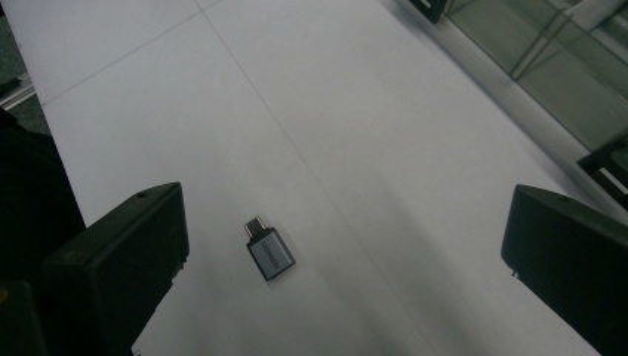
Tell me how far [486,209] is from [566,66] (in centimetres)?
6.3

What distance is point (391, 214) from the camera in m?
0.144

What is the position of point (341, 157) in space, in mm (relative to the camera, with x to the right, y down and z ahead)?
(13, -9, 154)

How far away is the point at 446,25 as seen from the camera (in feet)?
0.545

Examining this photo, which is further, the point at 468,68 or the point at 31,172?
the point at 31,172

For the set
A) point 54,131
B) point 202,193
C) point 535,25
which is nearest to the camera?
point 535,25

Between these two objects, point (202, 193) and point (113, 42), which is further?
point (113, 42)

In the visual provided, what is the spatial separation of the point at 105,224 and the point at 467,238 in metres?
0.131

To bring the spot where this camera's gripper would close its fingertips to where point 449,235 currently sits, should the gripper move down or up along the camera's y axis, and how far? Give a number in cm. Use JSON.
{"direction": "down", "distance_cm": 1.8}

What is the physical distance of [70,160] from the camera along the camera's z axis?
0.558ft

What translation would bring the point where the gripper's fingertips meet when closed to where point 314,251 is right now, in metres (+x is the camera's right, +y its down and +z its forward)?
(-0.008, 0.026, 0.031)

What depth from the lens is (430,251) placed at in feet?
0.451

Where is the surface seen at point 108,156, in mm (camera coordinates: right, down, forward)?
(-108, -11, 169)

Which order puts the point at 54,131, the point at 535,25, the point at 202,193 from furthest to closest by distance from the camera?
the point at 54,131 → the point at 202,193 → the point at 535,25

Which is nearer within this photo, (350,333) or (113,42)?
(350,333)

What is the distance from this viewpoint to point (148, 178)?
0.162 meters

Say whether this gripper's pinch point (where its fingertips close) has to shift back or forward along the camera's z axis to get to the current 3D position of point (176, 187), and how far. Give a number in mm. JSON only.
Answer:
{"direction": "back", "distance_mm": 26}

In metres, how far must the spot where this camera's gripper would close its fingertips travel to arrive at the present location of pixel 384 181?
0.043

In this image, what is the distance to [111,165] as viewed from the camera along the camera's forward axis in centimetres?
16.7

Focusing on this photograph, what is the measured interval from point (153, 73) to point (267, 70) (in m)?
0.066

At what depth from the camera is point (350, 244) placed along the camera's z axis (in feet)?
0.467

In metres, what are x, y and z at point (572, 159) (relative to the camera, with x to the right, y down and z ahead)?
(0.114, -0.008, 0.140)

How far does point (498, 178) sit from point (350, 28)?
4.22 inches

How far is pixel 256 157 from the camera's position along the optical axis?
0.522ft

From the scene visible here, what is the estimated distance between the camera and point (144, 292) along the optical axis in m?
0.070

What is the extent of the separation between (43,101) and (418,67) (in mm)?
210

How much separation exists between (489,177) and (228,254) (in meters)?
0.123
